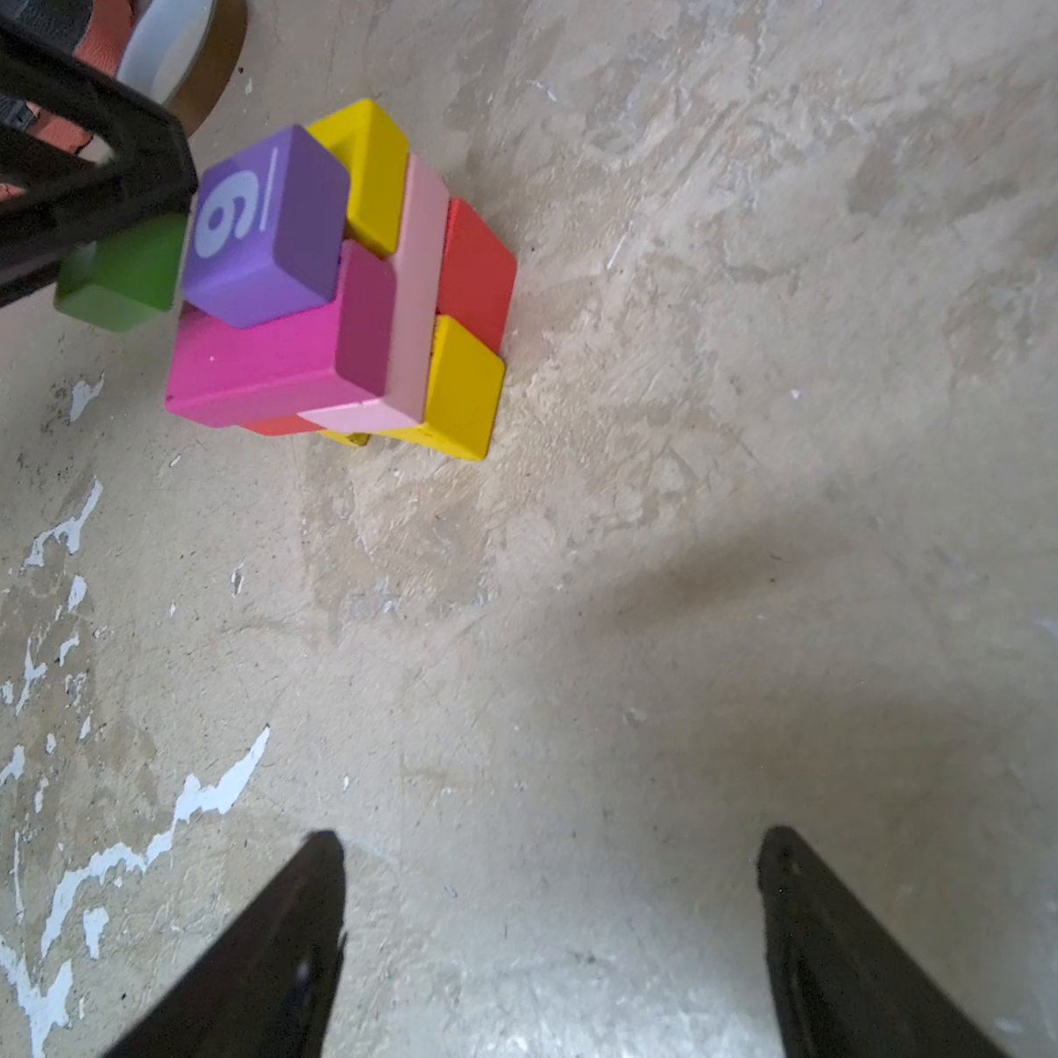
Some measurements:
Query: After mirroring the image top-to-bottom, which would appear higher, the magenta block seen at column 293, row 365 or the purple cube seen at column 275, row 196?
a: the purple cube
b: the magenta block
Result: b: the magenta block
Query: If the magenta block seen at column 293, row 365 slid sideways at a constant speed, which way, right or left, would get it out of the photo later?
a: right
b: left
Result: a: right
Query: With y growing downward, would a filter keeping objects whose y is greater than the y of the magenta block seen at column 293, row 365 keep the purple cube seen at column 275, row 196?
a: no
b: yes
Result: a: no
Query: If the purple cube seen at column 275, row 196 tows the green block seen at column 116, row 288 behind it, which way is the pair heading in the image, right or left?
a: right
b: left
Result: a: right
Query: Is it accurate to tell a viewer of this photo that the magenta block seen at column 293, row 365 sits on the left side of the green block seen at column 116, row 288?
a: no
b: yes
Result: a: no
